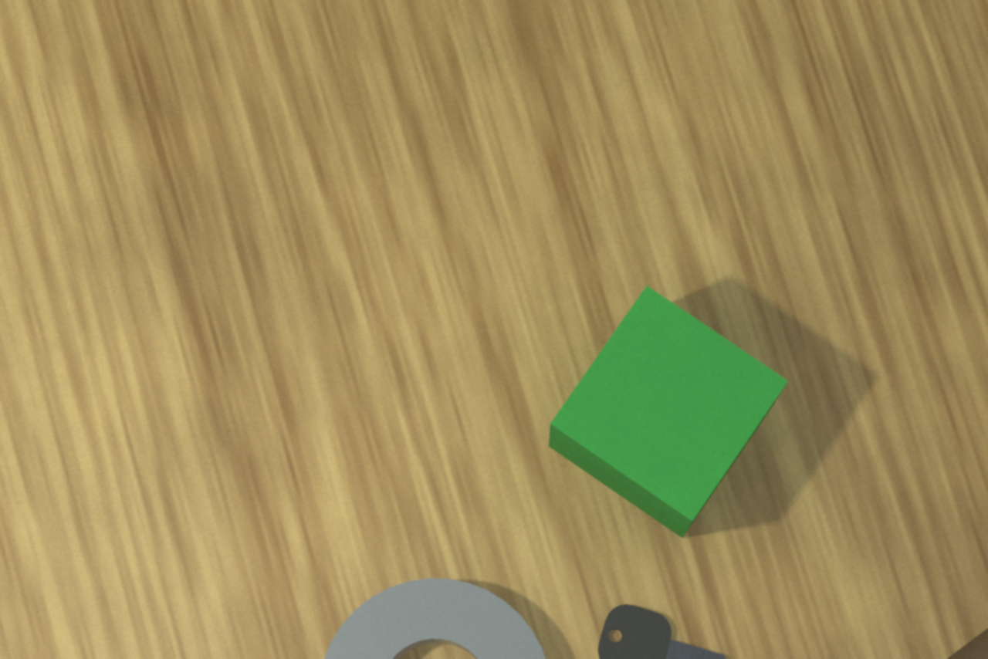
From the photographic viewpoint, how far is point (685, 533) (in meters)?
0.802

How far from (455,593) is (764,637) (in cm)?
9.3

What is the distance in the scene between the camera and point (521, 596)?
799 millimetres

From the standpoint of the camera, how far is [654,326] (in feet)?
2.506

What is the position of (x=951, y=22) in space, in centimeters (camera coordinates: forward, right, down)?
(82.8, 13.9, -9.3)

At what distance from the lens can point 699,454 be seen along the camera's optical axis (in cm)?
75.7

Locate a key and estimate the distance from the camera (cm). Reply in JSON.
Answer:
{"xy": [644, 637], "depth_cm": 79.3}

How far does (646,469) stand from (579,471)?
5.1cm

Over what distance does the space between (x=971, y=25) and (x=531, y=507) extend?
7.84 inches

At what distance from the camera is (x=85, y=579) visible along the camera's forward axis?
80.1 centimetres

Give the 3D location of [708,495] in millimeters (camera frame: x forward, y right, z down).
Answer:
(755, 60, 46)

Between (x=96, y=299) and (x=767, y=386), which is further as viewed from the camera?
(x=96, y=299)

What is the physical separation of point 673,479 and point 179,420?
15.4 cm

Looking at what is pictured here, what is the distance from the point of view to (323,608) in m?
0.799

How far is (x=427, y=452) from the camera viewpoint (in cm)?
80.7

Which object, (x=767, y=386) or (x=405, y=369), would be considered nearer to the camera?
(x=767, y=386)

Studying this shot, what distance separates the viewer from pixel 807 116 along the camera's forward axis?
82.3 cm

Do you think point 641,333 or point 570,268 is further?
point 570,268
